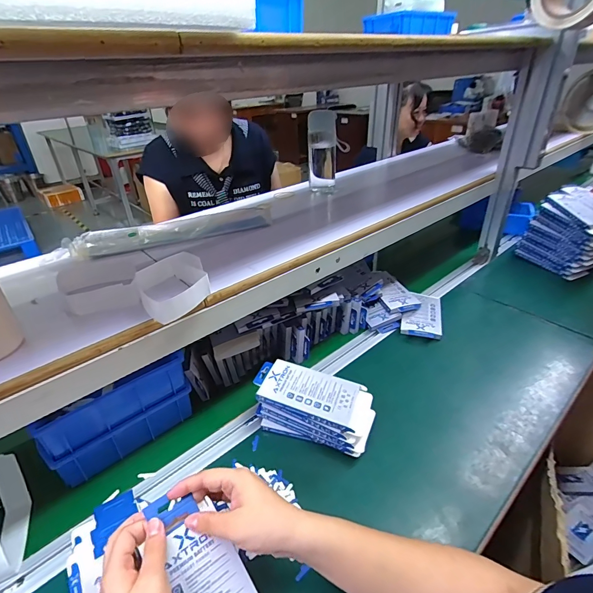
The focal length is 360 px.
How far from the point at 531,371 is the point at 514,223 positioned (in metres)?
0.631

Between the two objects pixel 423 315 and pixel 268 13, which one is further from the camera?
pixel 423 315

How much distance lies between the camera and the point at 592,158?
1.650m

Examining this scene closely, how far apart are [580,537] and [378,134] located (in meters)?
1.119

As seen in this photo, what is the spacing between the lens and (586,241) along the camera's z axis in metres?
0.835

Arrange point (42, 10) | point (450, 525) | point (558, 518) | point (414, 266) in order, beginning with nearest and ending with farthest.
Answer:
point (42, 10)
point (450, 525)
point (558, 518)
point (414, 266)

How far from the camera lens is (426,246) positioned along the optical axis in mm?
1458

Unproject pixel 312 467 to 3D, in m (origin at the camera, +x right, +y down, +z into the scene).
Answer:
(0.021, 0.238, 0.503)

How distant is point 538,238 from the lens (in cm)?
93.2

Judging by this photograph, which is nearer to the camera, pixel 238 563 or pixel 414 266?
pixel 238 563

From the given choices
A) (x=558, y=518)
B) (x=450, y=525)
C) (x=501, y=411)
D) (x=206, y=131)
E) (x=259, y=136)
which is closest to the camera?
(x=450, y=525)

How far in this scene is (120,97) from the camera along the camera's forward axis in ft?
1.000

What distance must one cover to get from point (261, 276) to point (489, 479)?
1.325ft

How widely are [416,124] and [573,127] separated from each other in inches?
21.64

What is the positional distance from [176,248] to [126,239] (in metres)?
0.083

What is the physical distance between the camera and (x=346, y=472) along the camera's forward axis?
0.496 metres

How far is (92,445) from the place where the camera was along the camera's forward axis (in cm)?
46.9

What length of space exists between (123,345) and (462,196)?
846 mm

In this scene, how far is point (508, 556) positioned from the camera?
0.736 m

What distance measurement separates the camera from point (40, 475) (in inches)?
18.60

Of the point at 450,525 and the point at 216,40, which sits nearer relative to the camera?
the point at 216,40

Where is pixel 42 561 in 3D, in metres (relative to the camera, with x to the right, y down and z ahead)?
(-0.293, 0.306, 0.407)

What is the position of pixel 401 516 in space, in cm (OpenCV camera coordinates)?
(12.9, 27.3, 45.1)
